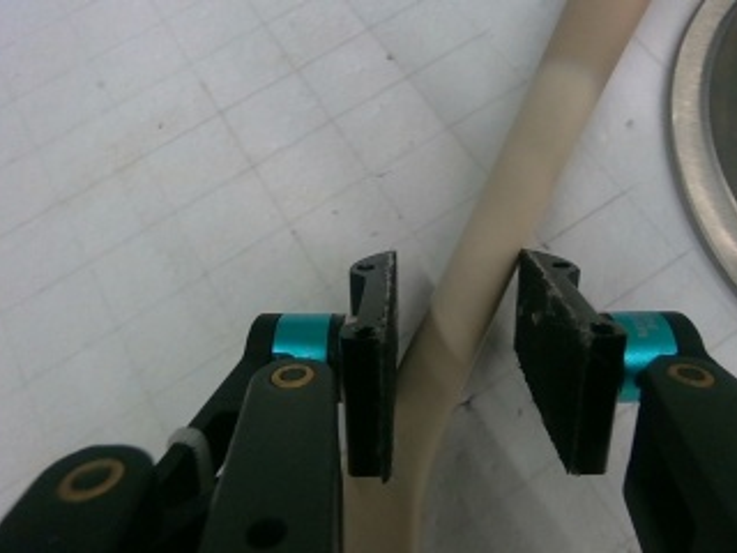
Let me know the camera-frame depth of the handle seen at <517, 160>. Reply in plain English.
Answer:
The range from the camera to the handle seen at <517, 160> is 9.7 centimetres.
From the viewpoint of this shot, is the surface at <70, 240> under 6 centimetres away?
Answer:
No
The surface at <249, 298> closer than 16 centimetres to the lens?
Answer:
Yes
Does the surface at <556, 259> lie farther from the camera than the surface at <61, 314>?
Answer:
No
